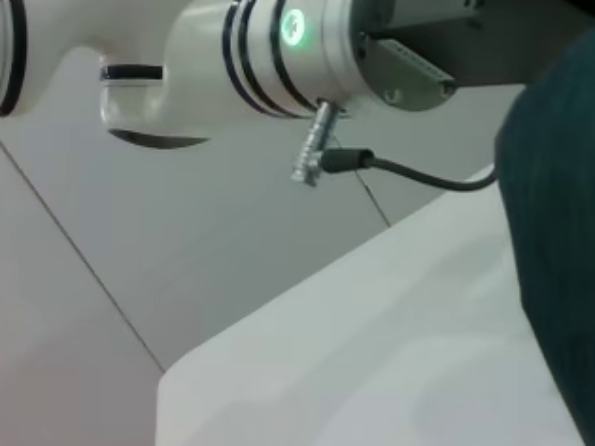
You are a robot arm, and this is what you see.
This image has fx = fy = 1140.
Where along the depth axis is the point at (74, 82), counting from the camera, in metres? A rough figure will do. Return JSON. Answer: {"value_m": 1.39}
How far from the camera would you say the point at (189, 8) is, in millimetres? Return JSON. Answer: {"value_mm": 478}
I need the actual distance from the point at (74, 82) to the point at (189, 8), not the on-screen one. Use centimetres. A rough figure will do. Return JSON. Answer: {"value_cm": 94}
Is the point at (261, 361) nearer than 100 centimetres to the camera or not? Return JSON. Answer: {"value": true}
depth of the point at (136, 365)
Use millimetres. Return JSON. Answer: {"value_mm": 1543}
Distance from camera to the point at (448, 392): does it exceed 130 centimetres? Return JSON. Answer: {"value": false}
